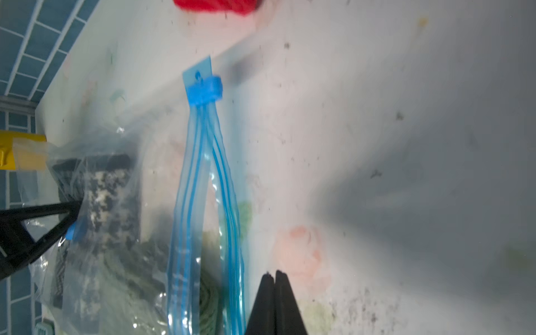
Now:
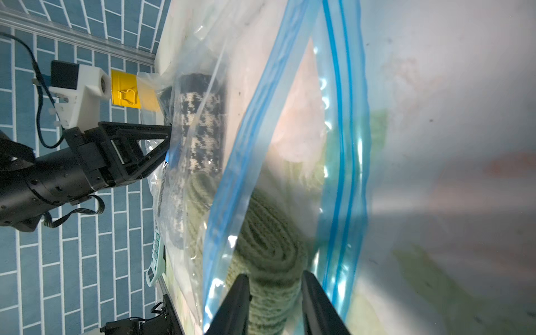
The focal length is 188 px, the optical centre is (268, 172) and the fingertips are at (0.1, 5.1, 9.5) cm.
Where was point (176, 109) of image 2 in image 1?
[82, 185]
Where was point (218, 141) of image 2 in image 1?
[133, 210]
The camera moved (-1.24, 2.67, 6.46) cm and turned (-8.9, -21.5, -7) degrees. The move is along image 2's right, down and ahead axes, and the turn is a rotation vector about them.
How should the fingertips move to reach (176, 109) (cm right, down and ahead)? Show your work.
Same point in image 1: (82, 185)
Lens distortion: small, but non-square pixels can throw off triangulation
Depth by eye ≈ 23.8 cm
Right of the camera ≈ -11.7 cm
Down from the camera ≈ -7.4 cm
Offset = (right, down, depth) - fingertips = (-11.7, -7.4, 23.8) - (0.1, 5.1, 9.5) = (-11.8, -12.5, 14.3) cm
Would the fingertips close on that exact spot? no
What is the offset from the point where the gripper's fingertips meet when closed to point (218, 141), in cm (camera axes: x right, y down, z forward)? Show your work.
Same point in image 1: (133, 210)
Lens distortion: small, but non-square pixels can throw off triangulation
Depth by eye ≈ 20.9 cm
Right of the camera ≈ -5.5 cm
Down from the camera ≈ -3.2 cm
Offset = (right, down, depth) - fingertips = (-5.5, -3.2, 20.9) - (0.1, 5.1, 9.5) = (-5.6, -8.3, 11.4) cm
Would the fingertips close on that exact spot? no
